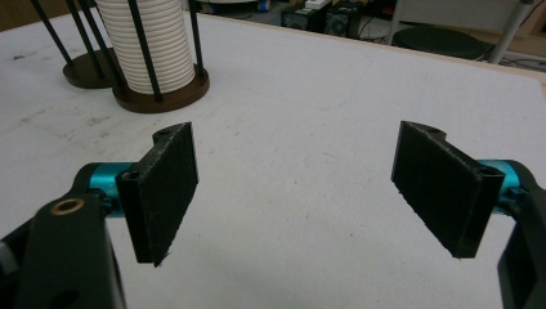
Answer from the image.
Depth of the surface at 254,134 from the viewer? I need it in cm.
roughly 26 centimeters
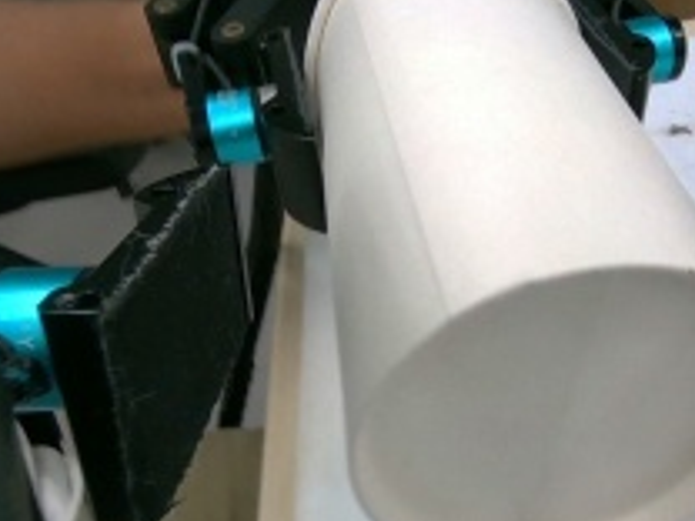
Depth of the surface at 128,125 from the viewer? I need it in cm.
roughly 39 centimeters
